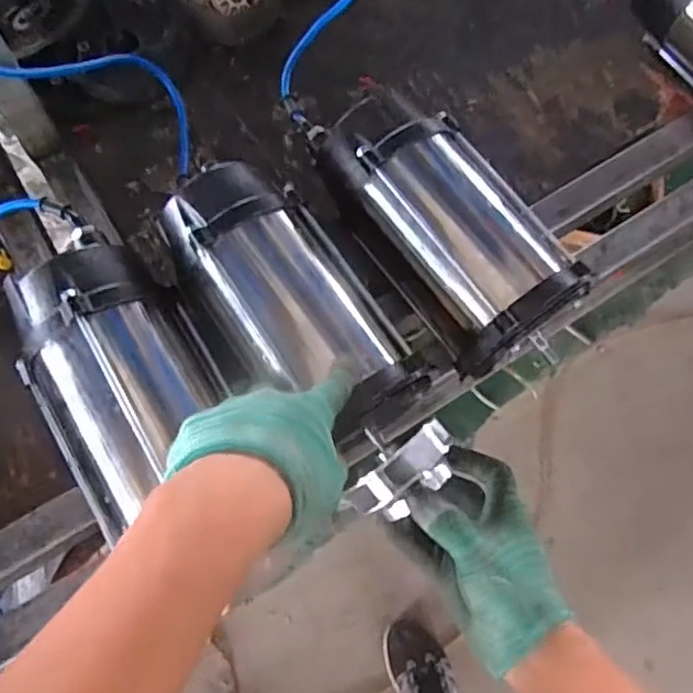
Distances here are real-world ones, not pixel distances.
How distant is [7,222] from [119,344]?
0.242 metres

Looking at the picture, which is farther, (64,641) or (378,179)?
(378,179)

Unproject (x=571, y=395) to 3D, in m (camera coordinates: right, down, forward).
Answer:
(0.508, 0.110, 1.462)

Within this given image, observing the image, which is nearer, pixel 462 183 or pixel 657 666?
pixel 462 183

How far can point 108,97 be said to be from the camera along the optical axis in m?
0.676

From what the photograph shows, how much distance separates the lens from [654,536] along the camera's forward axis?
4.663 ft

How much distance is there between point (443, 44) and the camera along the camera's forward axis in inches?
30.37

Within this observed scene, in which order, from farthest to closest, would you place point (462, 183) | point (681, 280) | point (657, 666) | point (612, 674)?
point (681, 280)
point (657, 666)
point (462, 183)
point (612, 674)

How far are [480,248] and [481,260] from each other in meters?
0.012

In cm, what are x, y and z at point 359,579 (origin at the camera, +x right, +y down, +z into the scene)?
(2.6, 45.8, 129.1)

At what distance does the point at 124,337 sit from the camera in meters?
0.514

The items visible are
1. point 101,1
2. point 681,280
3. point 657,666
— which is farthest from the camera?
point 681,280

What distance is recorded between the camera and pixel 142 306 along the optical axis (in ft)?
1.727

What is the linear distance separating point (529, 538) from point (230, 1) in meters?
0.610

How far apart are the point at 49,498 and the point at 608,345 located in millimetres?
1294

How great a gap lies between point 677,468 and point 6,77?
1.480m

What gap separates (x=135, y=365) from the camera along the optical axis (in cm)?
50.6

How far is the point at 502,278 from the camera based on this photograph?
1.766ft

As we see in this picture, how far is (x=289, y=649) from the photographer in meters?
1.281

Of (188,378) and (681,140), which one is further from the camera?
(681,140)

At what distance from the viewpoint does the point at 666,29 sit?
0.702m

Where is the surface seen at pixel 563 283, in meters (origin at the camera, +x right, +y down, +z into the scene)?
(0.176, -0.051, 0.519)

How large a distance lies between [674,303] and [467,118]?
1081 mm
